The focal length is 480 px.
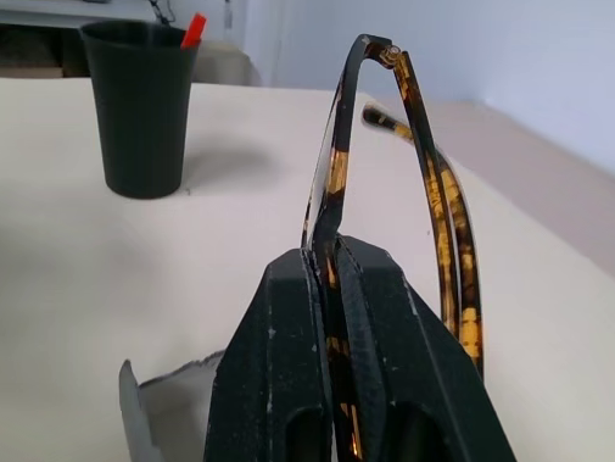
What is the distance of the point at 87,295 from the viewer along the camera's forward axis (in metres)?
0.256

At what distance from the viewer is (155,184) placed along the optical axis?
1.158ft

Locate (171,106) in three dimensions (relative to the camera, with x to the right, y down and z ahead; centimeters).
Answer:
(-9.5, -8.6, 32.7)

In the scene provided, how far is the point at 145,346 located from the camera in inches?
9.01

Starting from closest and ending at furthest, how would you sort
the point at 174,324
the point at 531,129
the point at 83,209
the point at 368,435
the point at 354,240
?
the point at 368,435
the point at 354,240
the point at 174,324
the point at 83,209
the point at 531,129

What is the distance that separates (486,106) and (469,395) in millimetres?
766

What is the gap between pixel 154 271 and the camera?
285mm

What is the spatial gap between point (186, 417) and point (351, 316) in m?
0.152

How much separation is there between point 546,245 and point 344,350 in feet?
1.256

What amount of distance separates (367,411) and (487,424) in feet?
0.047

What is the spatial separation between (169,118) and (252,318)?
0.951 ft

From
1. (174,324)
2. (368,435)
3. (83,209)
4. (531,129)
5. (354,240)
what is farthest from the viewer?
(531,129)

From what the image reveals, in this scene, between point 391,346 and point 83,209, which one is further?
point 83,209

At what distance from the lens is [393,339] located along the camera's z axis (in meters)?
0.065

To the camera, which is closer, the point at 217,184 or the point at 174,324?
the point at 174,324

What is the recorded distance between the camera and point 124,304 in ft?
0.837

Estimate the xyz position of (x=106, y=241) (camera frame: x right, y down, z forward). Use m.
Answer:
(-0.130, 0.007, 0.302)

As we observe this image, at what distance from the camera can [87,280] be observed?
0.266 metres

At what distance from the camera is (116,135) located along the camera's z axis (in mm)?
332

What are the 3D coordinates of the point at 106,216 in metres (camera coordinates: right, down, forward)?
(-0.141, -0.010, 0.327)

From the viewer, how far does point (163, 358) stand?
22.3cm

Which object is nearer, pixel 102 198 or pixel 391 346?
pixel 391 346
